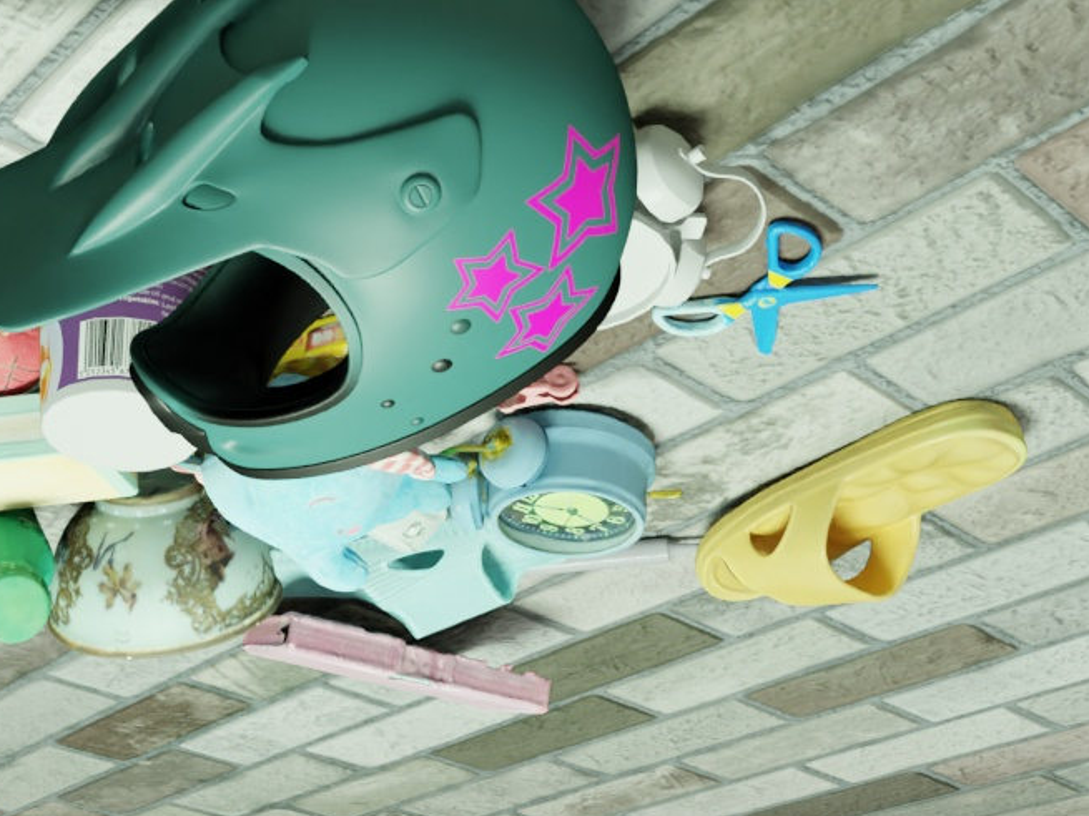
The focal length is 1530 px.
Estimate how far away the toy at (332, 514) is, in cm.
92.6
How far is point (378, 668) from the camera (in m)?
1.19
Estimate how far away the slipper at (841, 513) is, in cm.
103.4
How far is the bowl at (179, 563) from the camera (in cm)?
102.8
